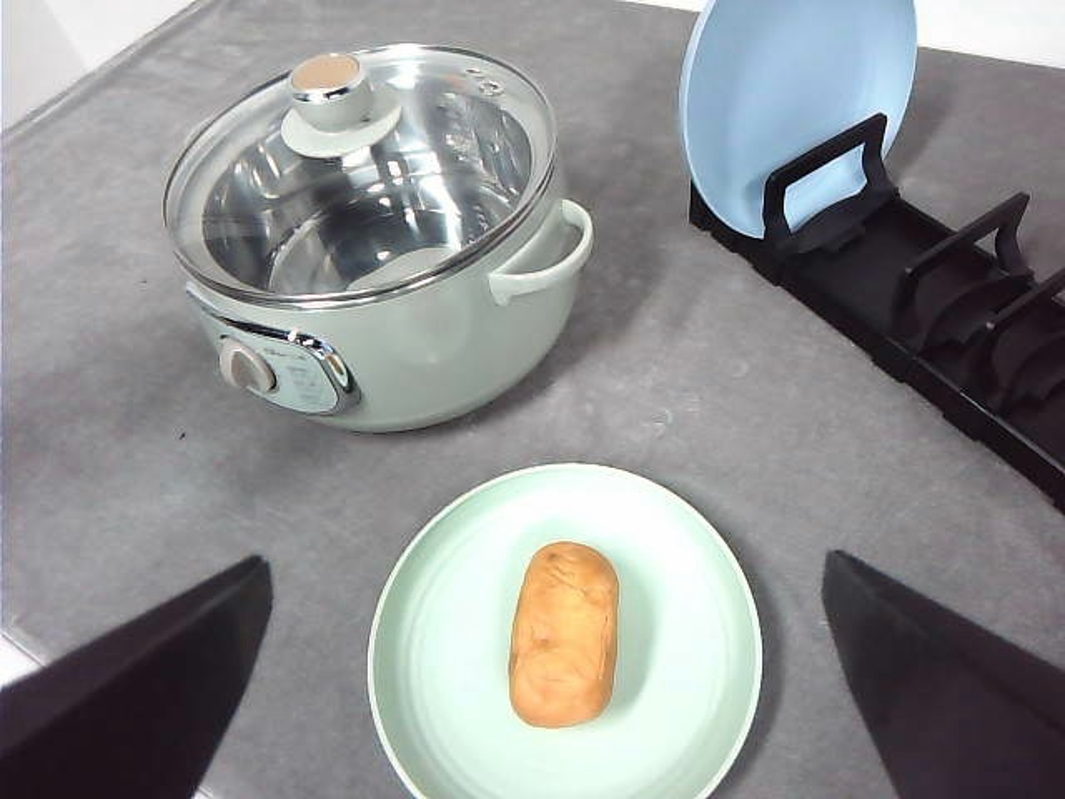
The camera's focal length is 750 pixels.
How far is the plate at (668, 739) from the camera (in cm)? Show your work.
Actual span ≈ 19.9 cm
Opposite edges: (371, 631), (759, 631)
Span in the image = 759 - 371 = 388 px
Distance from the camera = focal length · actual span / span in the image = 750 · 19.9 / 388 = 38.5 cm
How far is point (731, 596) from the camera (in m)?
0.394
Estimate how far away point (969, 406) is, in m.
0.442
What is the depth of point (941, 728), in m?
0.087
